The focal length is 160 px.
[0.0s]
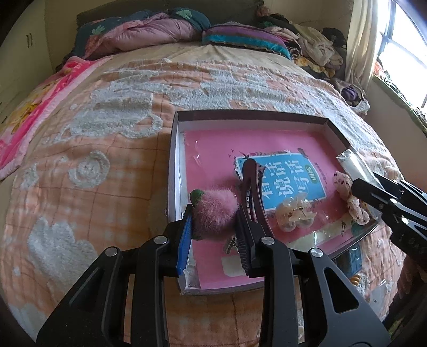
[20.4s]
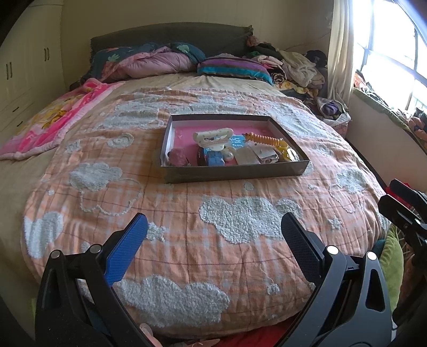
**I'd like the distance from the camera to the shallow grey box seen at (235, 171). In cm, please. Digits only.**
29.2

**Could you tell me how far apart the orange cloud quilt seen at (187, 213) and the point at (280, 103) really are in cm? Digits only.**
73.7

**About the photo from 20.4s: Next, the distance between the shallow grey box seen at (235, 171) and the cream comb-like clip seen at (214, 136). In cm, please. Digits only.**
7.6

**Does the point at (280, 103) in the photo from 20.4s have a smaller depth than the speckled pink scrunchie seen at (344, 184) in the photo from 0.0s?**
Nope

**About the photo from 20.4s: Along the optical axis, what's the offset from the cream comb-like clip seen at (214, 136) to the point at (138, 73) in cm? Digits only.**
75.8

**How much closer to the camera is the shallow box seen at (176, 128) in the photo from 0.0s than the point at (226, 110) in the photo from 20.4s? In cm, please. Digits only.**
36.0

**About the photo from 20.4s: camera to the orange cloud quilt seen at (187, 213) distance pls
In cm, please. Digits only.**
24.8

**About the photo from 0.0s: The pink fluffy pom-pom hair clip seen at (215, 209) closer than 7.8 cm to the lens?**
Nope

